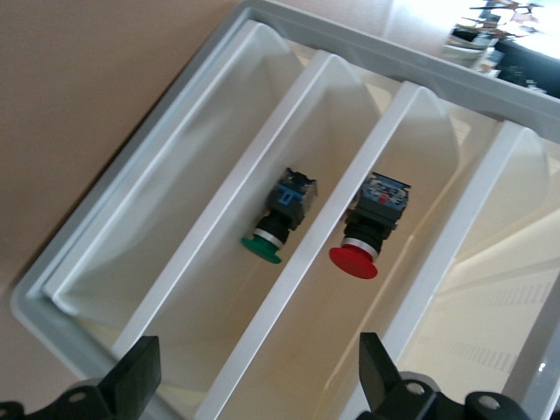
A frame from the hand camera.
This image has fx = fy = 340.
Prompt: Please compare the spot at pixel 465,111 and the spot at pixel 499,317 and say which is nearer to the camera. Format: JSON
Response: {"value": "spot at pixel 465,111"}

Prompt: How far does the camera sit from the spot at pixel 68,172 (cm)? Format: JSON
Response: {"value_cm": 22.1}

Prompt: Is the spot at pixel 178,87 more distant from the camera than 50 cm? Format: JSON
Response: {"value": false}

